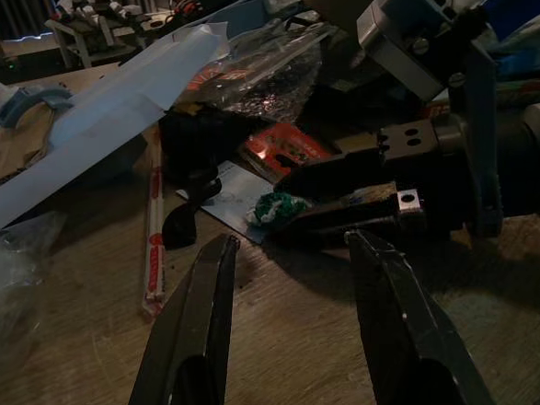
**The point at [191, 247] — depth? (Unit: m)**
~0.214 m

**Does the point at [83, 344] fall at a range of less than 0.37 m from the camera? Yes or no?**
Yes

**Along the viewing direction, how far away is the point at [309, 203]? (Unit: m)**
~0.222 m

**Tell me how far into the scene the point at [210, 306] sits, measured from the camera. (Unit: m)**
~0.073 m

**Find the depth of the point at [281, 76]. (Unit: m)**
~0.284 m

